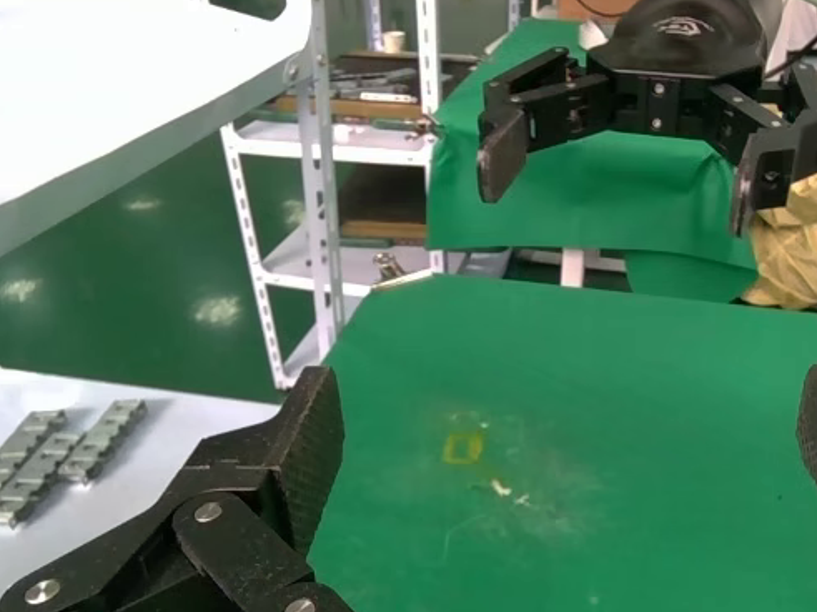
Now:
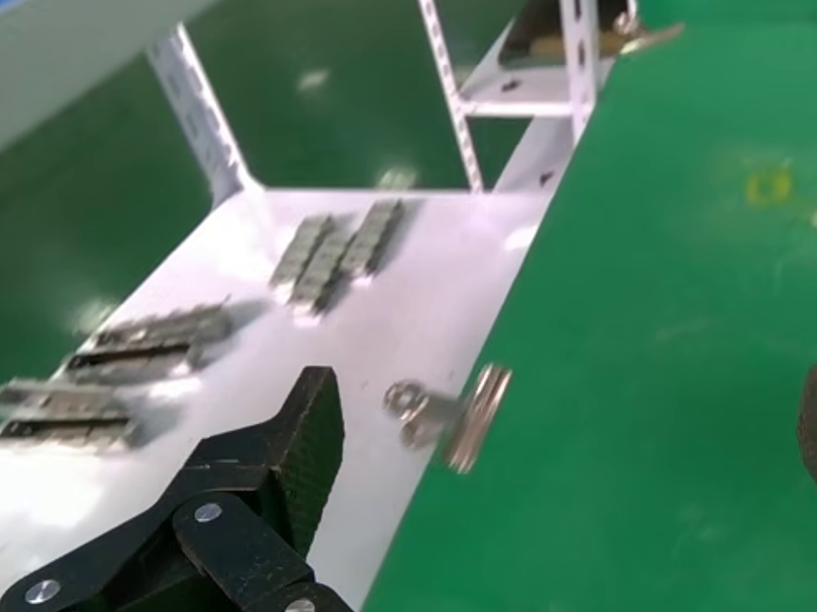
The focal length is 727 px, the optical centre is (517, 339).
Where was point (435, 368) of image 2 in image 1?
hidden
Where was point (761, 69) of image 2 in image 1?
[487, 325]
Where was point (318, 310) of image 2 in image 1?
[20, 519]
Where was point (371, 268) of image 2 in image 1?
[93, 475]
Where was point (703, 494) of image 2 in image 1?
out of view
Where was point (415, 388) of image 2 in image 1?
out of view
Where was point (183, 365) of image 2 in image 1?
out of view
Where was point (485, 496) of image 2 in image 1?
out of view
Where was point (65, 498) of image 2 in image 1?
out of view
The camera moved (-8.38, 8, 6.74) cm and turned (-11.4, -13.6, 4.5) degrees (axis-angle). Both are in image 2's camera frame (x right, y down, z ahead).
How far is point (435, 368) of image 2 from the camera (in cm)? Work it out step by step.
Same point in image 1: hidden, so can't triangulate
Estimated depth ≈ 61.6 cm
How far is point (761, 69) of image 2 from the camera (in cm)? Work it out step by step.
Same point in image 1: (487, 325)
Lens distortion: small
Corrected for the turn = (487, 325) rotated by (11.4, 13.6, -4.5) degrees = (656, 171)
Parallax in x = 656 - 761 = -105 px
Pixels from centre = 656 - 517 = 139 px
Depth = (focal length · move right - pixels from centre · move ahead) / parallax = (727 · (-8.38) - 139 · 6.74) / (-105) = (-6092.26 - 936.86) / (-105) = -7029.12 / (-105) = 66.9 cm
